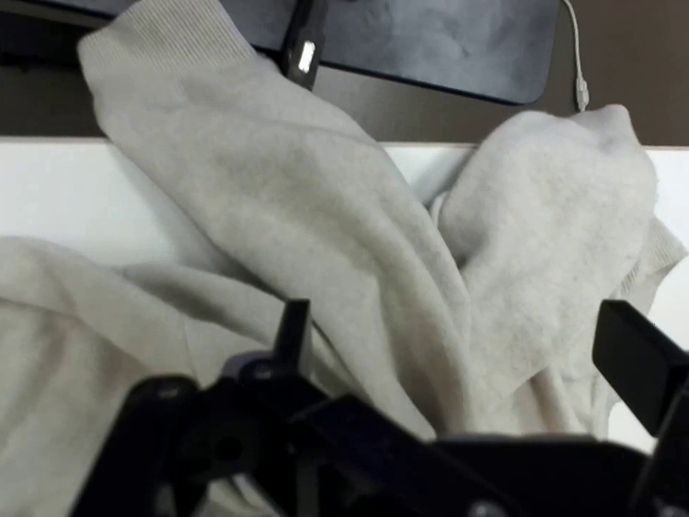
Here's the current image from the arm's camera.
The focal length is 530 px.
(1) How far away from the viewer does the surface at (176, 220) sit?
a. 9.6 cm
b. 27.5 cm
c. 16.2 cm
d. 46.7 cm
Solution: b. 27.5 cm
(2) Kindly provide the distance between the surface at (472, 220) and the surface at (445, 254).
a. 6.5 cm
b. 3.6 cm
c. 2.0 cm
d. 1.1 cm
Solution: b. 3.6 cm
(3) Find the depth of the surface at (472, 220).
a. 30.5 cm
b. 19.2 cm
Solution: a. 30.5 cm
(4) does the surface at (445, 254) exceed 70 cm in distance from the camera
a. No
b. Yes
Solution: a. No
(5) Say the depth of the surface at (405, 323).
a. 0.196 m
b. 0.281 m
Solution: b. 0.281 m
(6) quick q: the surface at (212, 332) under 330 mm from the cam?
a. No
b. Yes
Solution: b. Yes
